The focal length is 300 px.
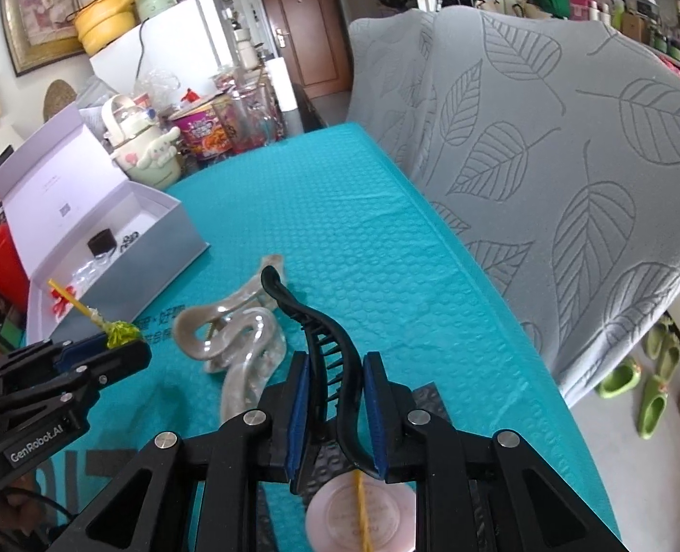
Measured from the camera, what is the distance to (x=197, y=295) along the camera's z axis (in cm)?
23.2

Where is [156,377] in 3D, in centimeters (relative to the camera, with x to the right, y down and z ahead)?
(-13.8, 7.6, 18.3)

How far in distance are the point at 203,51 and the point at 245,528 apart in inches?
45.19

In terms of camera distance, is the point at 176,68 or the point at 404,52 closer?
the point at 404,52

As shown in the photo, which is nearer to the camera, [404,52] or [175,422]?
[175,422]

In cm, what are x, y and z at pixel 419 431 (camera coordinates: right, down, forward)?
(2.1, 4.1, 6.8)

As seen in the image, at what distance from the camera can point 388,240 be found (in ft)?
0.728

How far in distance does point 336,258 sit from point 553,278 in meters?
0.216

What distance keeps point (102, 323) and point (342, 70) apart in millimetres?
4097

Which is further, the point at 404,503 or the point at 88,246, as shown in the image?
the point at 88,246

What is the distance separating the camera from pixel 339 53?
302.4 cm

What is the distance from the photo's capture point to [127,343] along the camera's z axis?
13.6cm

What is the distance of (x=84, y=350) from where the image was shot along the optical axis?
5.12 inches

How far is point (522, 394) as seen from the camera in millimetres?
125

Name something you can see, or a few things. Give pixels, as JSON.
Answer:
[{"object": "curved black clip", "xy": [324, 353]}]

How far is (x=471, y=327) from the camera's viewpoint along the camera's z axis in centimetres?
16.0

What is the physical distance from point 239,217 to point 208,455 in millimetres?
266

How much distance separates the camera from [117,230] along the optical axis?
0.356 m
